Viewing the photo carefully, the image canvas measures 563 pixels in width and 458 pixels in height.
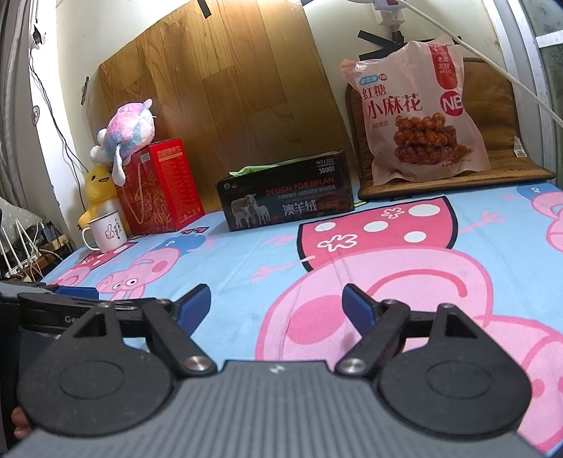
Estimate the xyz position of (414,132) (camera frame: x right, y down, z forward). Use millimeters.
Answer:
(215, -143, 343)

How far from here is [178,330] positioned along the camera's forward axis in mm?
70

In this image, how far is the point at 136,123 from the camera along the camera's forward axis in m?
0.510

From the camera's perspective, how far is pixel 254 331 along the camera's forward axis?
18.1 cm

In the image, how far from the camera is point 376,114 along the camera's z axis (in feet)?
1.240

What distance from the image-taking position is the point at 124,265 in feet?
1.335

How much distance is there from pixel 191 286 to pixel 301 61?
0.429m

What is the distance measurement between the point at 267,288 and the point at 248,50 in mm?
471

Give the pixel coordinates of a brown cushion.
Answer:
(500, 106)

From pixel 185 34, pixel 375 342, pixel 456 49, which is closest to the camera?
pixel 375 342

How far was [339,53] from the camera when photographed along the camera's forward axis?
417 millimetres

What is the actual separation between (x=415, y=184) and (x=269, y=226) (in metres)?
0.228

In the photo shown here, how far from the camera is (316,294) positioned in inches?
7.90

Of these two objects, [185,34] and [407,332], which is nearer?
[407,332]

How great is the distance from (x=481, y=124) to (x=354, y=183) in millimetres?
297

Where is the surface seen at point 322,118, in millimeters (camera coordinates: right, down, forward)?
(93, -206, 470)

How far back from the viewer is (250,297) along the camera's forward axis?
0.731 ft

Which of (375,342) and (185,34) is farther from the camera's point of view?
(185,34)
